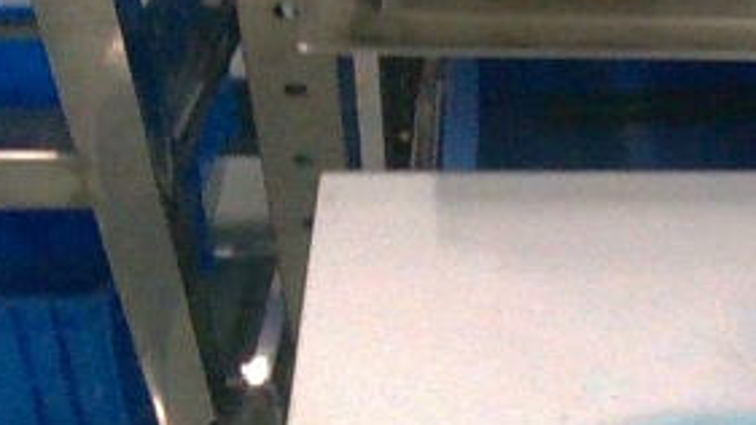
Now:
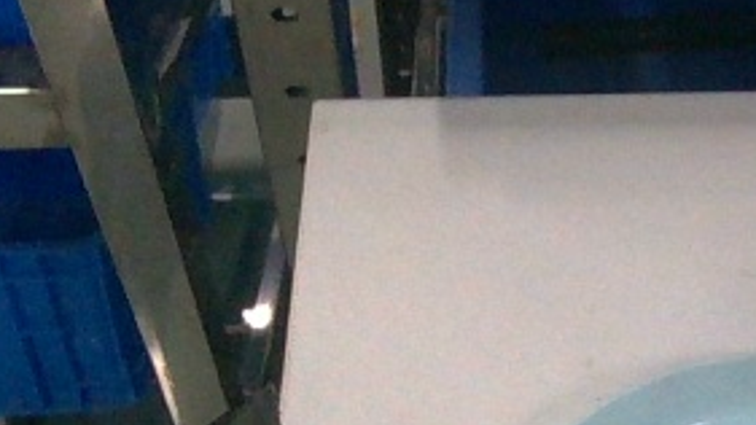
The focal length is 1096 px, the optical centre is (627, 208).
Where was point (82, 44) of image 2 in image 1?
[107, 110]
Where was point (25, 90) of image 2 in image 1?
[53, 154]
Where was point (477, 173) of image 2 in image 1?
[468, 241]
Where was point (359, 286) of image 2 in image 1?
[357, 343]
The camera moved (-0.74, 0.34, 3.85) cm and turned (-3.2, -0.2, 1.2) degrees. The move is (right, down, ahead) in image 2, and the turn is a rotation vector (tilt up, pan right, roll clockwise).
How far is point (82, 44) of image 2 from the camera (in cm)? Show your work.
Same point in image 1: (107, 110)
Lens distortion: small
With the camera's turn undone = (107, 110) rotated by (3.2, 0.2, -1.2) degrees = (106, 59)
Disparity in x = 106 - 82 = 24 px
Pixels from centre = 106 - 627 = -521 px
Depth = (focal length × move right - pixels from centre × move ahead) / disparity = (1096 × (-0.74) - (-521) × 3.85) / 24 = (-811.04 - (-2005.85)) / 24 = 1194.81 / 24 = 49.8 cm
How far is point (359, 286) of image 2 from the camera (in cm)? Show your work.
Same point in image 1: (357, 343)
Lens distortion: small
With the camera's turn undone = (357, 343) rotated by (3.2, 0.2, -1.2) degrees = (365, 287)
Disparity in x = 365 - 359 = 6 px, too small to triangulate
Estimated depth ≈ 35.9 cm
